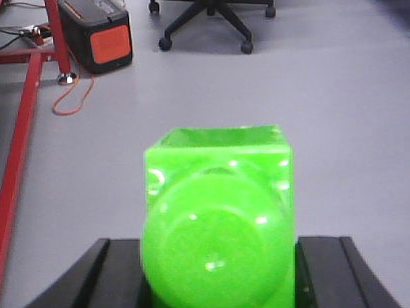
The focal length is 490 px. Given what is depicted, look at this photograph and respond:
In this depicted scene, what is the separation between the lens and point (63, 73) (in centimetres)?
203.7

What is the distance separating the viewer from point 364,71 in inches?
83.90

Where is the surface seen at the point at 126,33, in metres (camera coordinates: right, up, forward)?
(-0.327, 0.501, 2.056)

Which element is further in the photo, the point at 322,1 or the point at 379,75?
the point at 322,1

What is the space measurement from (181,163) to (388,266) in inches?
56.54

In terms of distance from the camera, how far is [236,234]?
0.09 metres

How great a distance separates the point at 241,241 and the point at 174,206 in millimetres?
14

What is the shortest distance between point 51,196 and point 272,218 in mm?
1596

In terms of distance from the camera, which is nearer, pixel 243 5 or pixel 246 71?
pixel 246 71

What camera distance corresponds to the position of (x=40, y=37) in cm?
227.0

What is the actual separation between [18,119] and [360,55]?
1.48 meters

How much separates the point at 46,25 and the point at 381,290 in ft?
7.95

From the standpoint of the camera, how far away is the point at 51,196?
1599 mm

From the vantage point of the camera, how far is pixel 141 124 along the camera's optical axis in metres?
1.86

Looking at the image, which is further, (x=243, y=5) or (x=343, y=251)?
(x=243, y=5)

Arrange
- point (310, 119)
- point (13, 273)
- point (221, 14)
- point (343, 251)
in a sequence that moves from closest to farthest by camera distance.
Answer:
point (343, 251) < point (13, 273) < point (310, 119) < point (221, 14)

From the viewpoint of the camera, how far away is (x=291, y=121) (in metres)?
1.89

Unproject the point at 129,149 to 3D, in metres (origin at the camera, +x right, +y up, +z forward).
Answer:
(-0.267, 0.014, 1.763)

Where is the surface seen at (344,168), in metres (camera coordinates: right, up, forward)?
(0.475, -0.048, 1.696)

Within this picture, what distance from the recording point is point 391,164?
5.591ft

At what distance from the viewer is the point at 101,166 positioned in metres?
1.70

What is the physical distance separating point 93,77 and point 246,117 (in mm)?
684

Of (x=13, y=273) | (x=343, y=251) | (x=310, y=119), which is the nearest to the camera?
(x=343, y=251)
